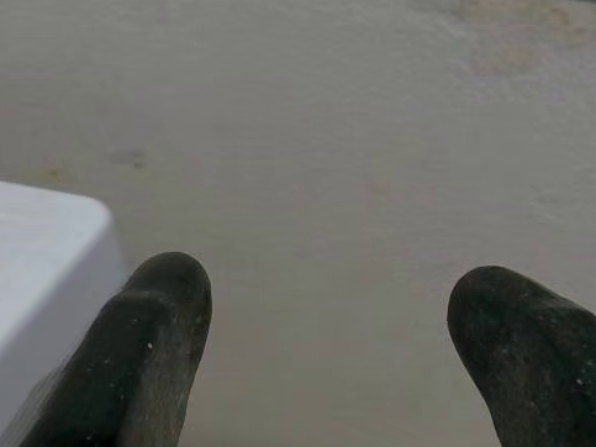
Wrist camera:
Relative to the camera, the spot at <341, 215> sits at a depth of 386 mm.
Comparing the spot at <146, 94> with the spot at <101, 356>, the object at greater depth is the spot at <146, 94>.
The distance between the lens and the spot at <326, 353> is 471 mm.
